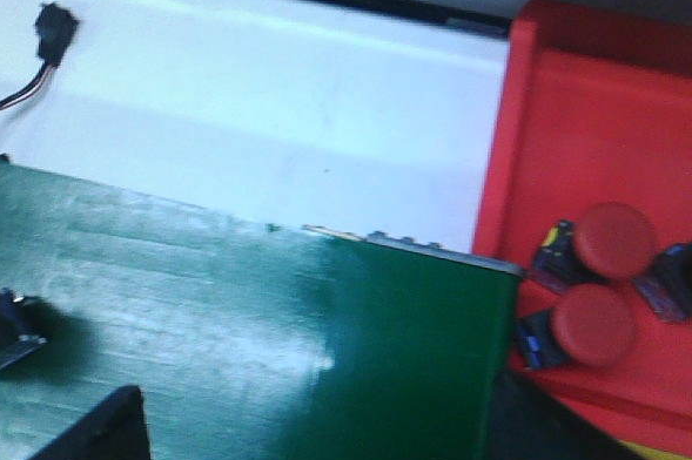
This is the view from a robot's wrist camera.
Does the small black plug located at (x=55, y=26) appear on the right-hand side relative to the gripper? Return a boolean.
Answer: False
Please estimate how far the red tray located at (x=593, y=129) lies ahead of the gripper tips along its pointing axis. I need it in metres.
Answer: 0.28 metres.
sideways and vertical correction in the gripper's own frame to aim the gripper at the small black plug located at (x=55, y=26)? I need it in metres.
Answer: Left: 0.18 metres / up: 0.08 metres.
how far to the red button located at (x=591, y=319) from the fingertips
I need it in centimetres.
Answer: 20 centimetres.
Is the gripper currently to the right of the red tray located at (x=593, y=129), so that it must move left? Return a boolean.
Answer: False
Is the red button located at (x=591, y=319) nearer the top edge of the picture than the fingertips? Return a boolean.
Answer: True.
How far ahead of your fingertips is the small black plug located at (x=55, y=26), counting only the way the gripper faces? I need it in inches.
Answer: 13 inches.
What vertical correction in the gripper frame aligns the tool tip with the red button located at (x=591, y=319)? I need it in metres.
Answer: Down: 0.05 metres.
